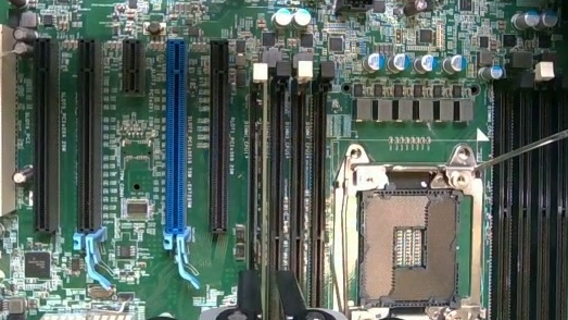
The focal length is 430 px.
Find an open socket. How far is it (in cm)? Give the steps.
Location: (407, 243)
Endpoints: (408, 189), (408, 306)
Span in pixels = 306 − 189 = 117 px
Actual span ≈ 5.9 cm
Distance from the camera = focal length × actual span ÷ span in pixels = 430 × 5.9 ÷ 117 = 21.7 cm
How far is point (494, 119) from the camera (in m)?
0.22
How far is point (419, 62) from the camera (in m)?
0.21
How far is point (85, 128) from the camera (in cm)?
19.9
